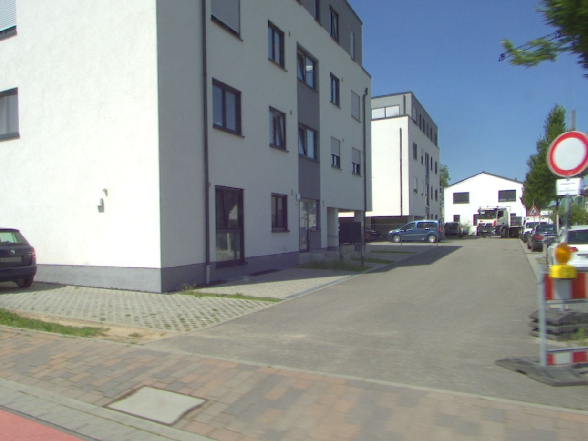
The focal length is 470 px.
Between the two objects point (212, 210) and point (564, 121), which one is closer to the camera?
point (212, 210)

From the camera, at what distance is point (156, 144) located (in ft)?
34.9

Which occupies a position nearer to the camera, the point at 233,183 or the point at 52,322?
the point at 52,322

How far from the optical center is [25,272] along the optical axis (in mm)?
10346

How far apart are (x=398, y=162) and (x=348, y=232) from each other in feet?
78.5

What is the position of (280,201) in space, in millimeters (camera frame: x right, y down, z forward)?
(-513, -661, 16854)

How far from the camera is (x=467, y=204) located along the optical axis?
64.7 m

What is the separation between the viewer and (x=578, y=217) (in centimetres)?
2727

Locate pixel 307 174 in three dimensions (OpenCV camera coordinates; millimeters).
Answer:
(491, -1759, 19003)

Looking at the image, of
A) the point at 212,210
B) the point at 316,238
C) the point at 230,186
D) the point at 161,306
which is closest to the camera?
the point at 161,306

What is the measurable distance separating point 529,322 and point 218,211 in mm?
8012

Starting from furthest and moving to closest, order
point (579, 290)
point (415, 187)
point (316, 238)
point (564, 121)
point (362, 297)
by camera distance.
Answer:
point (415, 187)
point (564, 121)
point (316, 238)
point (362, 297)
point (579, 290)

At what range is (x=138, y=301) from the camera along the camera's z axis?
365 inches

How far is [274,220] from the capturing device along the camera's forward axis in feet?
54.0

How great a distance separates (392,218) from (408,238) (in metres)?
9.59

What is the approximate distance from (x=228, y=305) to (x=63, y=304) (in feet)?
10.6

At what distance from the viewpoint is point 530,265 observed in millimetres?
18947

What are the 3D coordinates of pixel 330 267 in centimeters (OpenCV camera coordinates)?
(120, 153, 1611)

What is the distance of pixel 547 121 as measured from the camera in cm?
2393

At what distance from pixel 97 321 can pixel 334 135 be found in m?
16.7

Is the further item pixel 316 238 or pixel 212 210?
pixel 316 238

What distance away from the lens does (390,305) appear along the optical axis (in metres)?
9.44

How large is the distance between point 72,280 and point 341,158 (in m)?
14.6
